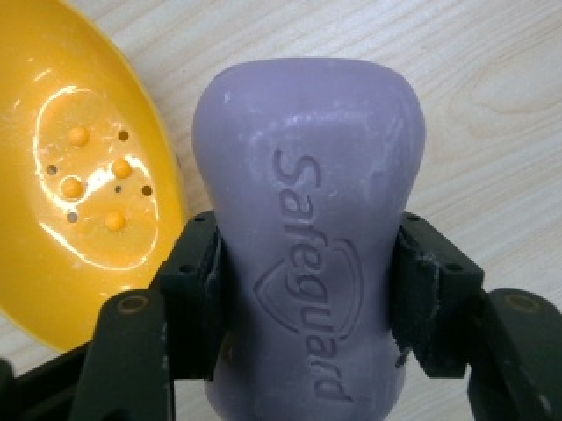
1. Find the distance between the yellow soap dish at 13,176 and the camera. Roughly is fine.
14 centimetres
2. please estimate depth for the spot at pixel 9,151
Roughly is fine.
14 centimetres
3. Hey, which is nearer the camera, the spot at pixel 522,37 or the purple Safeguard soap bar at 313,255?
The purple Safeguard soap bar at 313,255
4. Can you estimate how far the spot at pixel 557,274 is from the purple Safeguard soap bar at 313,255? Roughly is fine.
17 centimetres
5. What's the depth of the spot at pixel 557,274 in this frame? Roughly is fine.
19 centimetres
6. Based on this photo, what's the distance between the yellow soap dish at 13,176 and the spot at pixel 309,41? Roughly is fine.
14 centimetres
